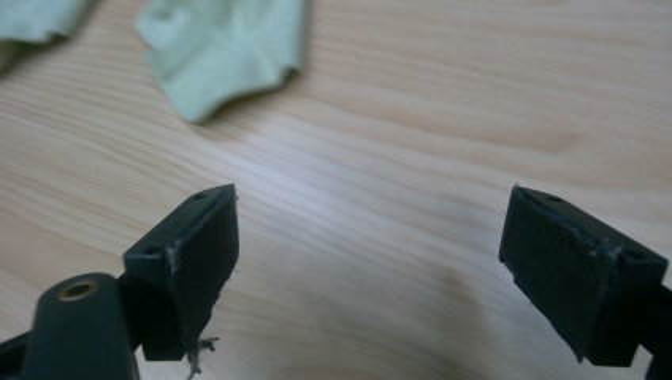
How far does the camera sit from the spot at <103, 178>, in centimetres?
The spot at <103, 178> sits about 15.8 centimetres away.
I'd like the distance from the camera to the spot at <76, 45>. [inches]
8.6 inches.
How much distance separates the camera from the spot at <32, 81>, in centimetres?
Its depth is about 20.3 centimetres.
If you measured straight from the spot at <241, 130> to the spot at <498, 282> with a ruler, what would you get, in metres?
My estimate is 0.125 metres.
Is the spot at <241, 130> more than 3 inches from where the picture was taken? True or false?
true
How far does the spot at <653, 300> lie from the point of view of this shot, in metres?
Close to 0.061 metres.
